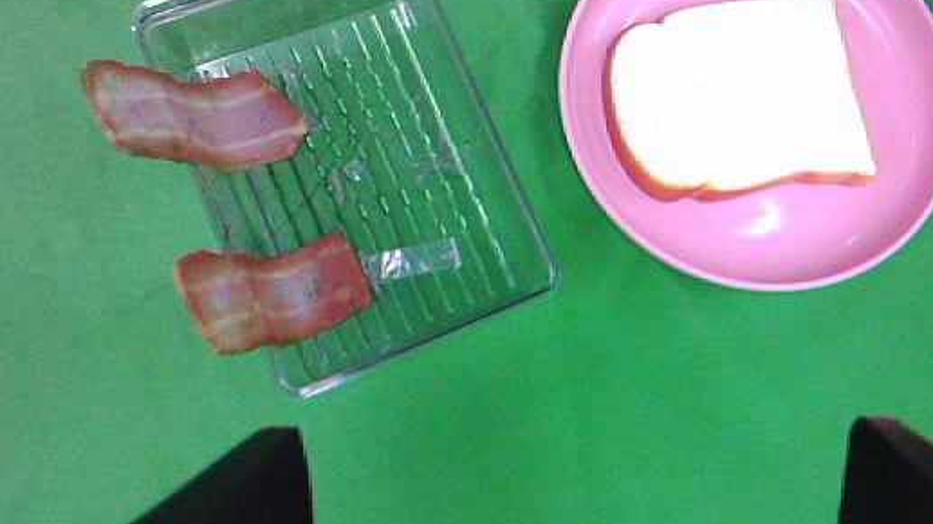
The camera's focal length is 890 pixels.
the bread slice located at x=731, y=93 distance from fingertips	363 millimetres
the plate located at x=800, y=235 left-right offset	Right by 124 millimetres
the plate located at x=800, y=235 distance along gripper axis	338 millimetres
